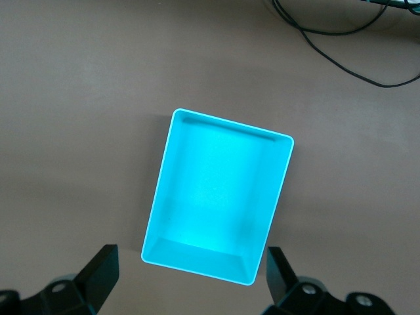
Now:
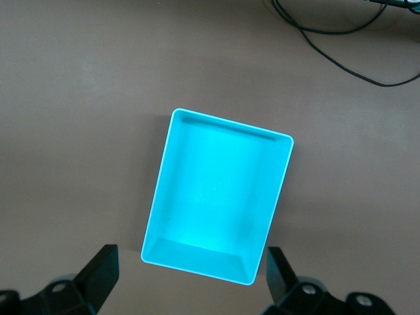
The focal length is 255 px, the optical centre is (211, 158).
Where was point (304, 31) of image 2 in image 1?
[304, 32]
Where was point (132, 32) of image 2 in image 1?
[132, 32]
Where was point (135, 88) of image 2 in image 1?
[136, 89]
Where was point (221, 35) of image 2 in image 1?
[222, 36]
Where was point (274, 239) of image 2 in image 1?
[274, 240]
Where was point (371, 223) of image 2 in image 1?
[371, 223]
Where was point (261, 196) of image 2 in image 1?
[261, 196]
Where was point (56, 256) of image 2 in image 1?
[56, 256]
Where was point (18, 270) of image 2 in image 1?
[18, 269]
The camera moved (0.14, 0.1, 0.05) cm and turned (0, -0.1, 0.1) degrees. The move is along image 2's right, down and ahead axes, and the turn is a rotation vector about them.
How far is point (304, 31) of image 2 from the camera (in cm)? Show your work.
Match in image 1: (304, 32)
Lens distortion: small
Without the rotation = (304, 32) rotated by (0, 0.1, -0.1) degrees = (304, 32)
Shift in y = 32 − 31 = 1 px, too small to triangulate
Depth by eye ≈ 56.2 cm
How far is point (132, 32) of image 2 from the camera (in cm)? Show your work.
Match in image 1: (132, 32)
Lens distortion: small
Without the rotation = (132, 32) rotated by (0, 0.1, -0.1) degrees = (132, 32)
Shift in x = 132 − 132 = 0 px, too small to triangulate
Depth by eye ≈ 55.9 cm
